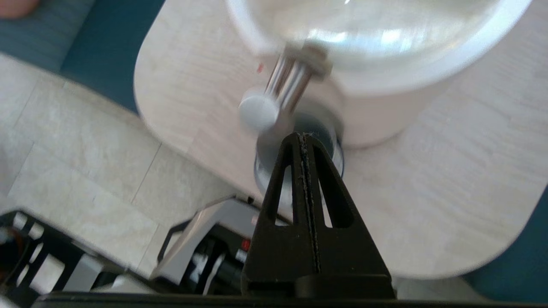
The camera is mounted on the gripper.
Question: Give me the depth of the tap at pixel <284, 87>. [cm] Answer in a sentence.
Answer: The distance between the lens and the tap at pixel <284, 87> is 18 cm.

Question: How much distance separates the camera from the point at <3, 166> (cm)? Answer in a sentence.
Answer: In camera coordinates, the point at <3, 166> has a depth of 167 cm.

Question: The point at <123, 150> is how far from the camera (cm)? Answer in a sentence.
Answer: The point at <123, 150> lies at roughly 143 cm from the camera.

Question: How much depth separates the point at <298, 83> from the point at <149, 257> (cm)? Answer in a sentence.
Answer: The point at <149, 257> is more remote from the camera than the point at <298, 83> by 115 cm.

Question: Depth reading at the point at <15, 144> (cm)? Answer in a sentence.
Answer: From the lens, the point at <15, 144> is about 166 cm away.

